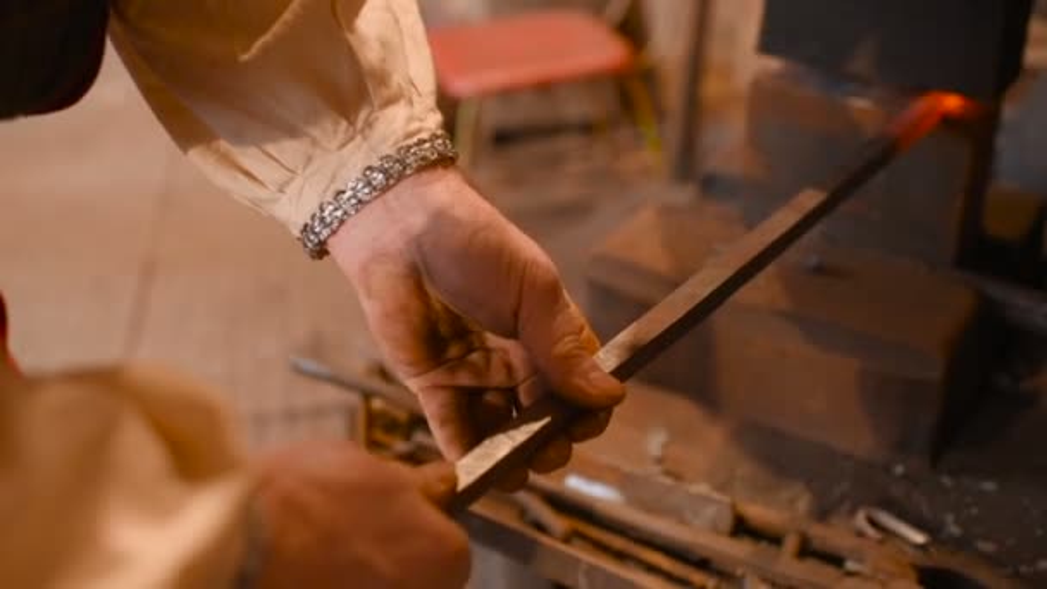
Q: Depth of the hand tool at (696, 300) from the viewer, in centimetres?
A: 94.2 centimetres
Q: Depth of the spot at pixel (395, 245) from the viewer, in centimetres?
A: 93.3 centimetres
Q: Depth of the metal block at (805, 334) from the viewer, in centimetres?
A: 108.1 centimetres
